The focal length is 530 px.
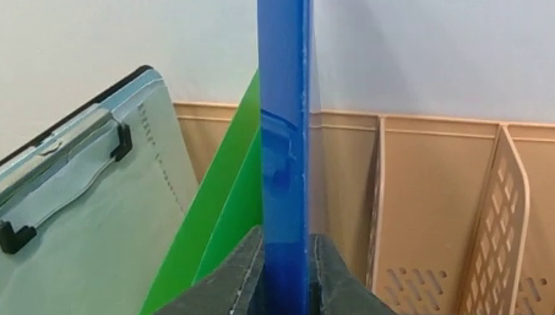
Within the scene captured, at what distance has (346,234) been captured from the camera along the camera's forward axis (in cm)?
40.9

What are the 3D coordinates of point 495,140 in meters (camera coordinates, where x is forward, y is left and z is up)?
(0.346, -0.147, 0.012)

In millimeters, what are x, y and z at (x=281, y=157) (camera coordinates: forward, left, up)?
(99, -1, 0)

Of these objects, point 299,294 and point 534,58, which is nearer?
point 299,294

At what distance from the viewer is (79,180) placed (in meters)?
0.266

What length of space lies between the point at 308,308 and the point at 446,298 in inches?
14.11

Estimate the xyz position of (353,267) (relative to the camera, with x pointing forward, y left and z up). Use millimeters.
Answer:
(424, -63, -90)

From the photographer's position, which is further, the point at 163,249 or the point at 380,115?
the point at 380,115

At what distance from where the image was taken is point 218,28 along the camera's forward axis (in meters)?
0.350

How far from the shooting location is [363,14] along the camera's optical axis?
328 millimetres

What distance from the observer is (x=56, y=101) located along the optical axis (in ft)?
1.308

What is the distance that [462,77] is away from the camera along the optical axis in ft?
1.107

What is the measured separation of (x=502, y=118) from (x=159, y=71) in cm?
23.7

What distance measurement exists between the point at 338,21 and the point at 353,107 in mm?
60

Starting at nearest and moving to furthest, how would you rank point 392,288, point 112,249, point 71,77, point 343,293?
1. point 343,293
2. point 112,249
3. point 71,77
4. point 392,288

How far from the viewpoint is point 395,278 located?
42.5cm

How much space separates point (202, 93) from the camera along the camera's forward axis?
37.5 centimetres

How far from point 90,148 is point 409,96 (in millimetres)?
203

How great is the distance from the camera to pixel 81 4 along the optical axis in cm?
35.8

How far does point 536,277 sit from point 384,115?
18.7cm

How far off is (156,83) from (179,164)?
2.15 inches

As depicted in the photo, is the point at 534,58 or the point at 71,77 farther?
the point at 71,77

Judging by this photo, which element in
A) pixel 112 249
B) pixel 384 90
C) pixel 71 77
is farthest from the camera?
pixel 71 77
